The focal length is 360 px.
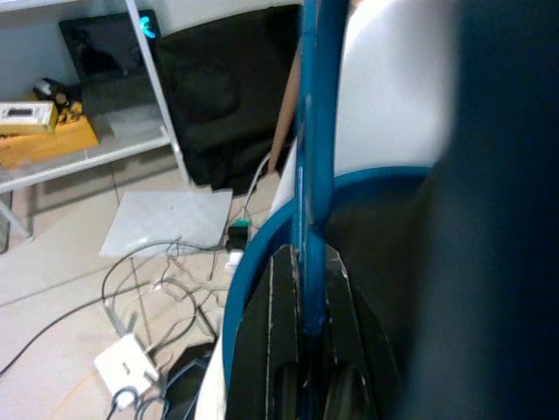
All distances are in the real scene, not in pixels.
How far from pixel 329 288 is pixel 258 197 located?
1087 millimetres

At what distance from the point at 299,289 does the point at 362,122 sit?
0.34 meters

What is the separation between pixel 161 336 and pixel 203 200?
434 millimetres

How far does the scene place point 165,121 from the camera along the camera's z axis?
1.01 meters

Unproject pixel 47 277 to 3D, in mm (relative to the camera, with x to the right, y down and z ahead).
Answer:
(-656, 178, 984)

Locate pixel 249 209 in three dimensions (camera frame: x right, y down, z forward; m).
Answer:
(-0.107, -0.011, 1.128)

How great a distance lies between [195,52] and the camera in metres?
0.93

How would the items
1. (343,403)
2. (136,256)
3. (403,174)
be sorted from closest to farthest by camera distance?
(343,403), (403,174), (136,256)

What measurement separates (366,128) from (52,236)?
3.459 ft

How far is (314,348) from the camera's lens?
0.07 m

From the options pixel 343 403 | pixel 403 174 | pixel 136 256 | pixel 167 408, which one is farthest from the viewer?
pixel 136 256

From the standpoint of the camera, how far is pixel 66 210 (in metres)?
1.13

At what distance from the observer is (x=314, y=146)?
64 mm

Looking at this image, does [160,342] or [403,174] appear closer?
[403,174]

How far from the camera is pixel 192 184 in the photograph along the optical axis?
1.19 meters

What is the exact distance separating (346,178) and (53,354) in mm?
894

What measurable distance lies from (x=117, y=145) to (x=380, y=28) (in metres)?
0.91

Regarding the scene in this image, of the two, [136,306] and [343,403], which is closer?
[343,403]

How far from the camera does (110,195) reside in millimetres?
1165

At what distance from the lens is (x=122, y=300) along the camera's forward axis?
3.070 ft

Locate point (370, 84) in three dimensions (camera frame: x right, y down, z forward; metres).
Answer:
(0.092, -0.135, 0.370)

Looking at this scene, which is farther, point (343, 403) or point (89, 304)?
point (89, 304)

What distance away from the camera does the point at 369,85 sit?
370mm
